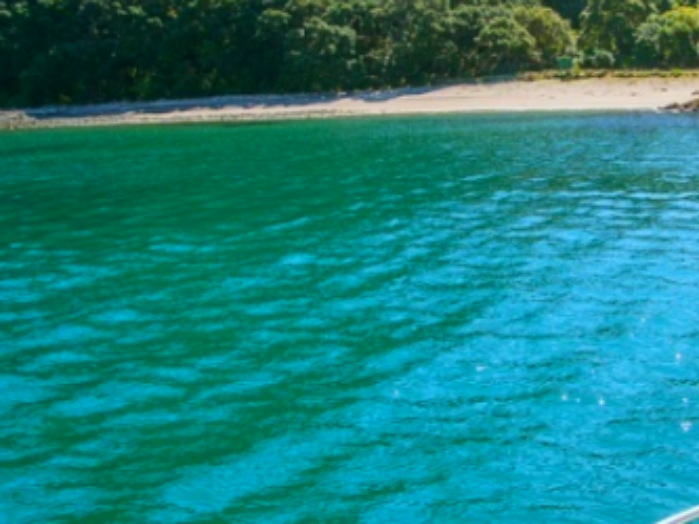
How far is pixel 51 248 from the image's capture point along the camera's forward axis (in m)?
30.8

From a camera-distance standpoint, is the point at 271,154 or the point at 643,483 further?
the point at 271,154

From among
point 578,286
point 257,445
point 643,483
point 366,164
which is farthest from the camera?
point 366,164

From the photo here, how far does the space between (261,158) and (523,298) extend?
36434 mm

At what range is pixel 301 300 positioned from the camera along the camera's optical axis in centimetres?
2203

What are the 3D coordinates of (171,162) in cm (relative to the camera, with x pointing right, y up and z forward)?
(-843, 499, 5562)

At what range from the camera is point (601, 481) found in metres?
11.9

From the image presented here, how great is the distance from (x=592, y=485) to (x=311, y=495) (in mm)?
3163

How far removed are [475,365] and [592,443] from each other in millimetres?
3866

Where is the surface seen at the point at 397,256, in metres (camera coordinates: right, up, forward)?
(1.24, 0.13, 26.29)

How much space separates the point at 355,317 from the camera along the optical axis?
2030cm

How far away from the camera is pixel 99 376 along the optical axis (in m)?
17.8

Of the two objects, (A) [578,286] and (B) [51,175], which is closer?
(A) [578,286]

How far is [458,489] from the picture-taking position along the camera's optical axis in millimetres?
12130

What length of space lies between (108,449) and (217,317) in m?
6.72

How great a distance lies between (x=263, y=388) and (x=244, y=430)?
1.73 m

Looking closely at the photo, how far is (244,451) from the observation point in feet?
45.8

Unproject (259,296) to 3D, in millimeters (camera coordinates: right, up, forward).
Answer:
(-1718, -694, 22713)

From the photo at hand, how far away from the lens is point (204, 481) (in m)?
13.1

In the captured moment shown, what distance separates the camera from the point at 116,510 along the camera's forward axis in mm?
12534

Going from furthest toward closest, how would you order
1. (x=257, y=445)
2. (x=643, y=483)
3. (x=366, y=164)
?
(x=366, y=164), (x=257, y=445), (x=643, y=483)

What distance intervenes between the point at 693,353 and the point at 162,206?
82.0 ft

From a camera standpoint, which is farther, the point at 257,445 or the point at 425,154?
the point at 425,154
